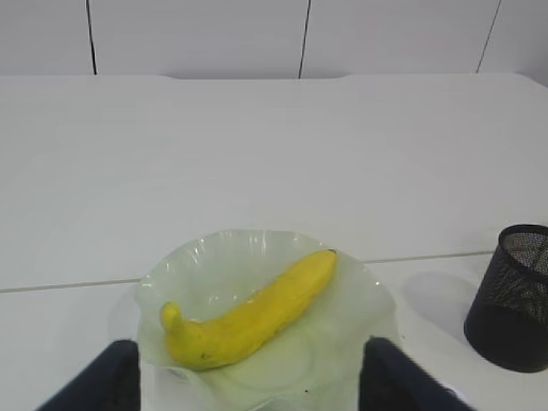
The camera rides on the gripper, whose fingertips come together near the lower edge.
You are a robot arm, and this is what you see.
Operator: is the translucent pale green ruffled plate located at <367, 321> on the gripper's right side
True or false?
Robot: True
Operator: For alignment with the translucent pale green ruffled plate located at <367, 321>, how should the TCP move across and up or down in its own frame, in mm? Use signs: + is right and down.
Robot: (105, 153)
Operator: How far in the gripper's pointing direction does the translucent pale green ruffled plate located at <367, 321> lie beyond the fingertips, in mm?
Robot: 298
